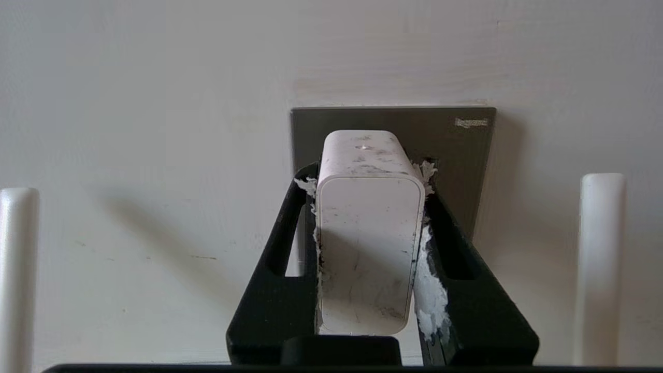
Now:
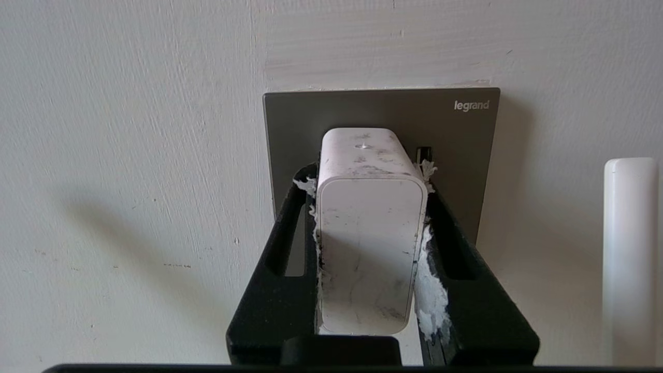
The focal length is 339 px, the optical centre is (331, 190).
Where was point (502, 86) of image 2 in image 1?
[498, 105]
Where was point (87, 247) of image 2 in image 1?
[123, 240]
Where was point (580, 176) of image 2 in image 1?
[564, 184]
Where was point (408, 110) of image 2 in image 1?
[416, 125]
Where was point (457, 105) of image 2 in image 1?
[458, 122]
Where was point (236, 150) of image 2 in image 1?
[262, 156]
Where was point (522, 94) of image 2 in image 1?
[516, 112]
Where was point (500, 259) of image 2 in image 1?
[493, 255]
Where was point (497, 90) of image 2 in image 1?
[493, 109]
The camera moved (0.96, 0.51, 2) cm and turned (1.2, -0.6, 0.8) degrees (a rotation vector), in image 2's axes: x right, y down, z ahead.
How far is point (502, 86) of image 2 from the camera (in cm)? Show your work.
In image 1: (498, 105)
Lens distortion: small
Without the rotation = (498, 105) rotated by (-1.2, 0.6, -0.8) degrees = (500, 110)
Parallax in y = 110 - 86 = 24 px
Pixels from centre = 110 - 190 = -80 px
Depth = (focal length * move down - pixels from centre * move ahead) / parallax = (339 * 0.51 - (-80) * 2) / 24 = (172.89 - (-160)) / 24 = 332.89 / 24 = 13.9 cm
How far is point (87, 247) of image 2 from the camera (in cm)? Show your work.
In image 1: (123, 240)
Lens distortion: small
Without the rotation = (123, 240) rotated by (-1.2, 0.6, -0.8) degrees = (128, 250)
Parallax in x = 128 - 87 = 41 px
Pixels from centre = 128 - 331 = -203 px
Depth = (focal length * move right - pixels from centre * move ahead) / parallax = (339 * 0.96 - (-203) * 2) / 41 = (325.44 - (-406)) / 41 = 731.44 / 41 = 17.8 cm
